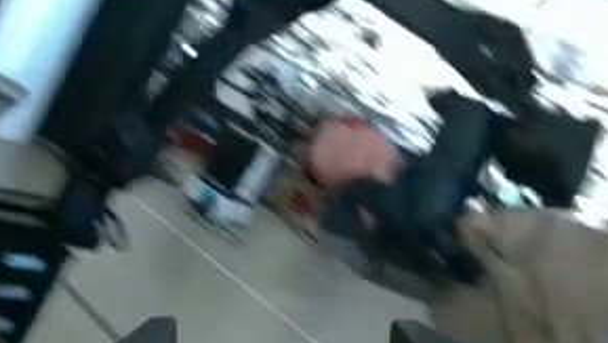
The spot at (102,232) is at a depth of 831 millimetres.
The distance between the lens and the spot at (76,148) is 797 millimetres.
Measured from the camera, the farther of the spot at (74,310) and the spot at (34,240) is the spot at (74,310).
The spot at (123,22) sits 4409 millimetres from the camera.
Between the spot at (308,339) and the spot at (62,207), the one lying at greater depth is the spot at (308,339).
